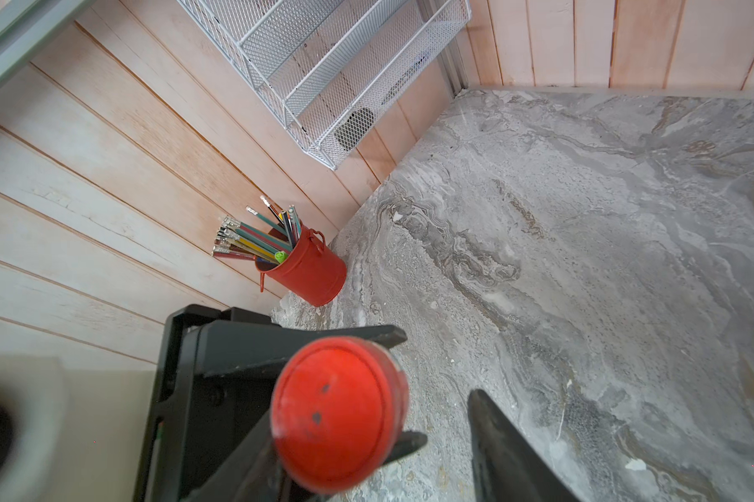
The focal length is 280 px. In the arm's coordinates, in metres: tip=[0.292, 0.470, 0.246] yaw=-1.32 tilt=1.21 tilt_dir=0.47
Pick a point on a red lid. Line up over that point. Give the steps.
Red lid: pixel (333, 433)
Spot straight below the gripper: (518, 463)
Offset right in the image ≈ 0.005 m, after correcting for the viewing angle (in raw pixels, the point is left of the landing spot)
Offset up in the image ≈ -0.012 m, after correcting for the viewing angle (in raw pixels, the point is above the landing spot)
Image right, in the arm's axes = (cos(yaw), sin(yaw)) = (cos(-1.32), sin(-1.32)) = (0.248, -0.969)
Image up, in the arm's axes = (-sin(yaw), cos(yaw)) = (0.969, 0.248)
Move = offset right × image right + offset up × image up = 0.005 × (0.248, -0.969) + (-0.012) × (0.969, 0.248) = (-0.010, -0.008) m
Target = tip + move = (0.292, 0.470) + (-0.010, -0.008) = (0.282, 0.462) m
Distance to move = √((-0.010)² + (-0.008)²) = 0.013 m
Lined up before the move (within 0.02 m)? 0.013 < 0.02, so yes
